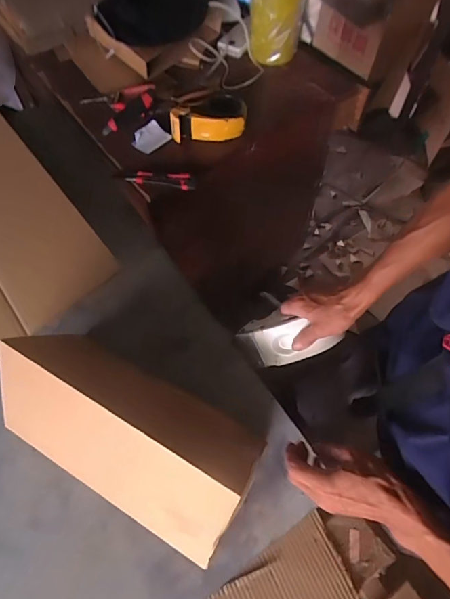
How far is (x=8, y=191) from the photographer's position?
2.651 feet

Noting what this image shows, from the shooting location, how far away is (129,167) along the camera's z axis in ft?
3.019

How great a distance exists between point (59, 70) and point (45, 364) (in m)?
0.990

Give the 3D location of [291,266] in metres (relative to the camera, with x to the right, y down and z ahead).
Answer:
(0.299, -0.153, 1.769)

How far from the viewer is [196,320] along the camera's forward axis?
0.767 meters

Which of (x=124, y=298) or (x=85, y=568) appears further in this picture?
(x=124, y=298)

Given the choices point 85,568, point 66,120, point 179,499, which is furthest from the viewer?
point 66,120

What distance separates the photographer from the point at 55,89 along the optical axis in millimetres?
1106

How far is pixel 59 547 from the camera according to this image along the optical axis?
0.595 metres

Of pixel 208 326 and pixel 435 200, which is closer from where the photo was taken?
pixel 435 200

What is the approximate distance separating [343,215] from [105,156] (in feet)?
4.228

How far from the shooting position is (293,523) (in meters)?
0.603

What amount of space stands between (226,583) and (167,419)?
9.76 inches

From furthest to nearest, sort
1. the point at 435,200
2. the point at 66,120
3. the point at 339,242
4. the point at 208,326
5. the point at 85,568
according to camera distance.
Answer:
the point at 339,242 > the point at 66,120 > the point at 208,326 > the point at 85,568 > the point at 435,200

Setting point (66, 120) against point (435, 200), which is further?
point (66, 120)

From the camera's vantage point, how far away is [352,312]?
21.06 inches

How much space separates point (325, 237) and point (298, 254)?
21.8 centimetres

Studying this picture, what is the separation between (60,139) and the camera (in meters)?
0.941

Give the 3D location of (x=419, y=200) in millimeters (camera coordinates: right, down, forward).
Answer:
(1000, -514, 2027)

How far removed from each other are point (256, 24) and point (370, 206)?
1.110 metres

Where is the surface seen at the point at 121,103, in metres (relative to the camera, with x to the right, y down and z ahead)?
(-0.275, -0.522, 1.030)

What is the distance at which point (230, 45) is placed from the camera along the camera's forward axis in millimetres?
1196

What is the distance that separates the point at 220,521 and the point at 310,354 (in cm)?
26.1
